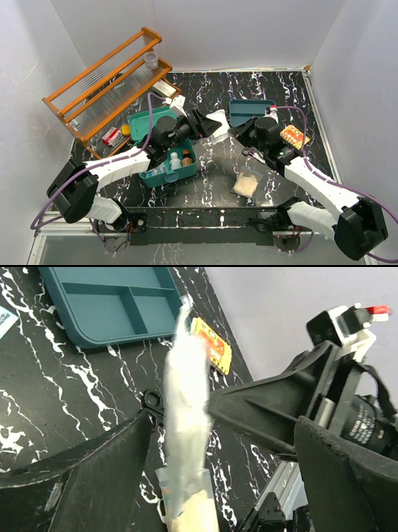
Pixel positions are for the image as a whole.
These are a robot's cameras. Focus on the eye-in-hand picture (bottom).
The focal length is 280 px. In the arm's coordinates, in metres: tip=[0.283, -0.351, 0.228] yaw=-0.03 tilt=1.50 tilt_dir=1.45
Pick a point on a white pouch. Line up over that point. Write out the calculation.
White pouch: at (185, 393)
Spot straight below the gripper: (40, 482)
Gap right in the picture ≈ -0.033 m, after correcting for the viewing angle (in raw pixels, the point is right of the landing spot)
Gap up in the picture ≈ 0.000 m
Picture right, in the arm's axes = (cos(yaw), sin(yaw)) = (cos(-0.03), sin(-0.03)) = (1.000, -0.030)
Picture up, in the arm's axes = (-sin(yaw), cos(yaw)) = (0.030, 1.000)
Move = gap right × picture right + gap up × picture up = -0.033 × (1.000, -0.030) + 0.000 × (0.030, 1.000) = (-0.033, 0.001) m
Goal = tip + move = (0.283, -0.351) + (-0.033, 0.001) = (0.250, -0.350) m
Distance to move = √((-0.033)² + 0.001²) = 0.033 m
Lined up already (within 0.02 m)? 0.033 ≥ 0.02, so no
